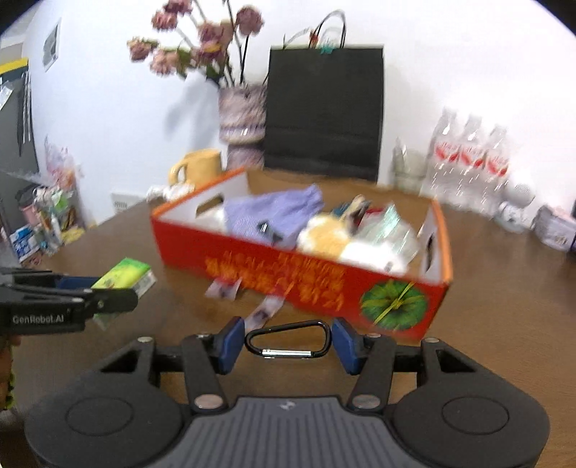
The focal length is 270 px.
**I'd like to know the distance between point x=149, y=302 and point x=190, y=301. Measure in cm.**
Around 5.2 centimeters, point to point.

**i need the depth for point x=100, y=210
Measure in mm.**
I'd say 1282 millimeters.

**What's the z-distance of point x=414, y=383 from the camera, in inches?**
7.5 inches, roughly.

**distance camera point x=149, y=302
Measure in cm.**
27.2 centimeters.

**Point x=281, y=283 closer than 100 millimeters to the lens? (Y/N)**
N.

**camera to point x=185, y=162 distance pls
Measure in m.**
I'd say 0.558 meters.

